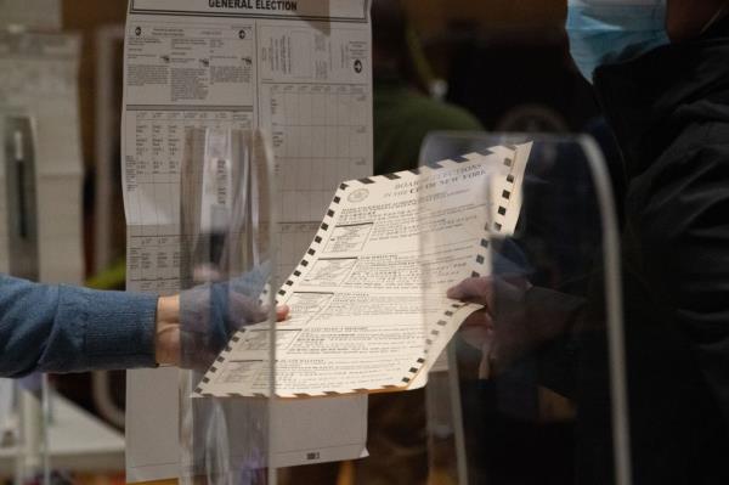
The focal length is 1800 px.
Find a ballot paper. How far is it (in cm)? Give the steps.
Location: (380, 282)
Opposite edges: (218, 396), (529, 146)
Apparent size = sqrt((529 - 218)^2 + (396 - 146)^2) = 399 px
Real size: about 46.0 cm
Distance from the camera = focal length * real size / apparent size = 1800 * 46.0 / 399 = 207.5 cm
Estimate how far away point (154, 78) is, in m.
2.432
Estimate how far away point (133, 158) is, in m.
2.440
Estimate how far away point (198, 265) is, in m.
1.972
